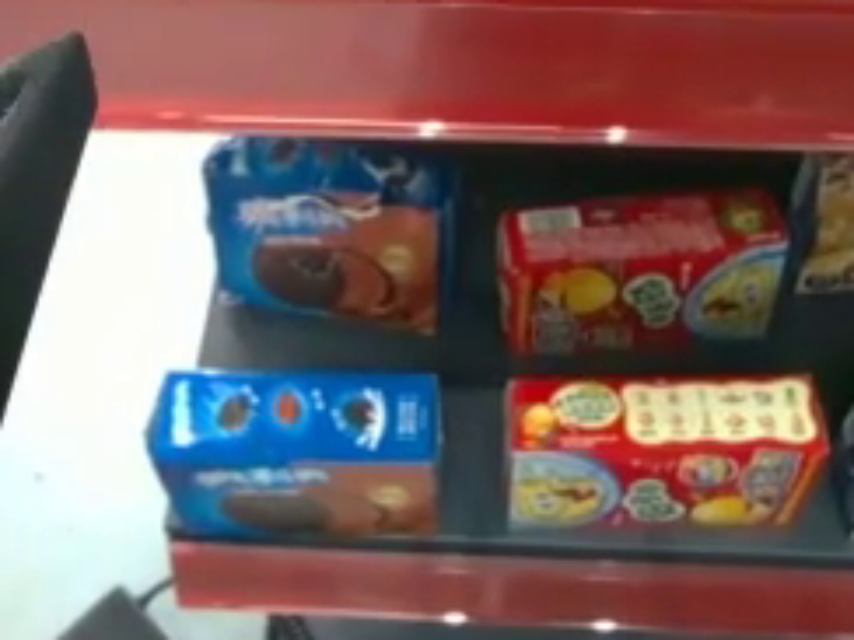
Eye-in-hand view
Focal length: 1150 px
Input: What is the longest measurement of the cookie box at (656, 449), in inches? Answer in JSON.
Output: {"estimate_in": 6}
